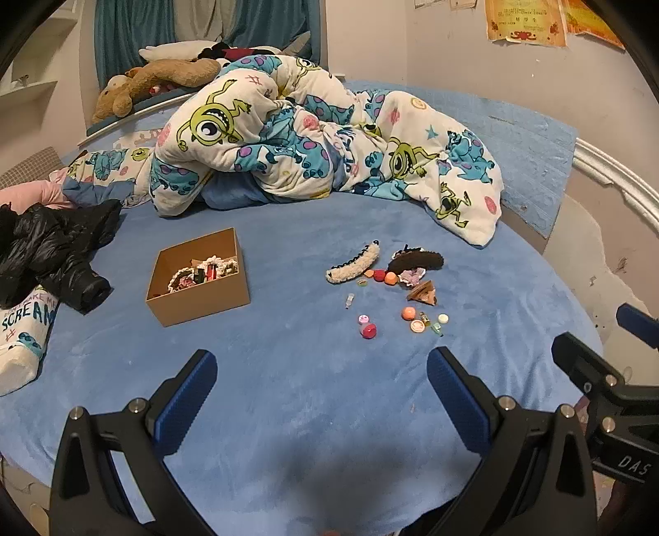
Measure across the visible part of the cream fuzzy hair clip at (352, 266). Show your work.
True span ≈ 12.9 cm
Edges: (328, 282), (380, 249)
Span in the image = √((380 − 328)² + (282 − 249)²) = 62 px
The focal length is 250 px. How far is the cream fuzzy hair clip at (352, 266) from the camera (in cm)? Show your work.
Depth = focal length × true span / span in the image = 250 × 12.9 / 62 = 52.0 cm
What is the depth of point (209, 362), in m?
0.101
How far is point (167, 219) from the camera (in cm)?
82.5
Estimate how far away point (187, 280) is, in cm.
47.1
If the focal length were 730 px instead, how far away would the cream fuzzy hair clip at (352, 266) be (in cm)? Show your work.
Depth = focal length × true span / span in the image = 730 × 12.9 / 62 = 151.9 cm
